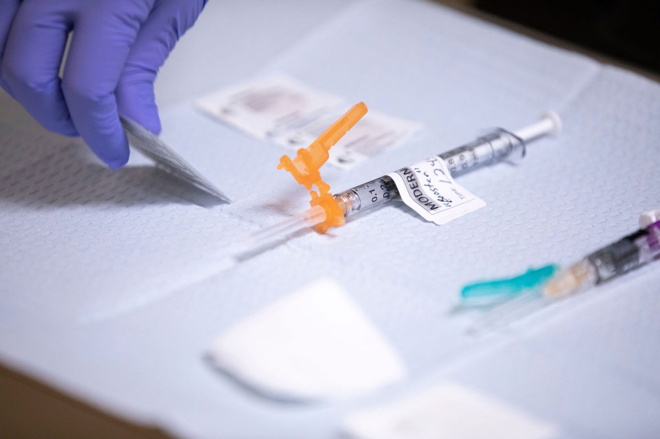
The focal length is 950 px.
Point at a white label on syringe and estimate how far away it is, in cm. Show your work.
Location: (434, 191)
Opposite edges: (391, 172), (473, 211)
Apparent span = sqrt((473 - 391)^2 + (211 - 172)^2) = 91 px
Actual span ≈ 3.5 cm
Distance from the camera = focal length * actual span / apparent span = 950 * 3.5 / 91 = 36.5 cm
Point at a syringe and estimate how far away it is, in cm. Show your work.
Location: (388, 189)
Opposite edges: (243, 244), (560, 121)
Apparent span = sqrt((560 - 243)^2 + (244 - 121)^2) = 340 px
Actual span ≈ 13.6 cm
Distance from the camera = focal length * actual span / apparent span = 950 * 13.6 / 340 = 38.0 cm
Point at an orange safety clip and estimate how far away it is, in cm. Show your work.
Location: (317, 160)
Opposite edges: (317, 230), (356, 103)
Apparent span = sqrt((356 - 317)^2 + (230 - 103)^2) = 133 px
Actual span ≈ 4.8 cm
Distance from the camera = focal length * actual span / apparent span = 950 * 4.8 / 133 = 34.3 cm
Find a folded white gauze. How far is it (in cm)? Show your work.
Location: (308, 347)
Opposite edges: (212, 347), (392, 349)
Apparent span = sqrt((392 - 212)^2 + (349 - 347)^2) = 180 px
Actual span ≈ 5.4 cm
Distance from the camera = focal length * actual span / apparent span = 950 * 5.4 / 180 = 28.5 cm
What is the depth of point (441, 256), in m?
0.34
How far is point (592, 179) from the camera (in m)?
0.39
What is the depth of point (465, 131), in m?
0.42
